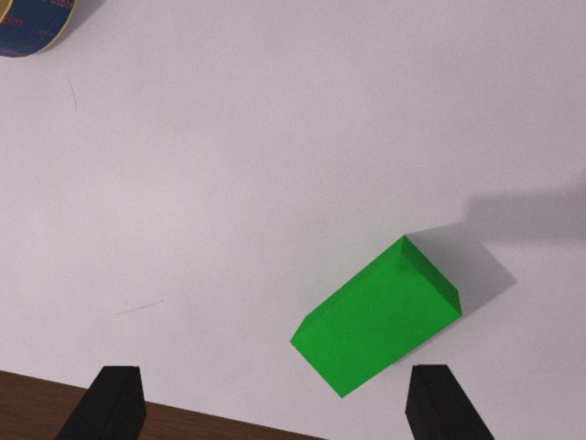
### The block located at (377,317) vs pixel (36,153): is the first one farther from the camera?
no

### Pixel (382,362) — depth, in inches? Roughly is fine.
6

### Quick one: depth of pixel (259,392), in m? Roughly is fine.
0.19

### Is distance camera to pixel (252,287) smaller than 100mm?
no

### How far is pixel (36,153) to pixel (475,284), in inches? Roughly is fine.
8

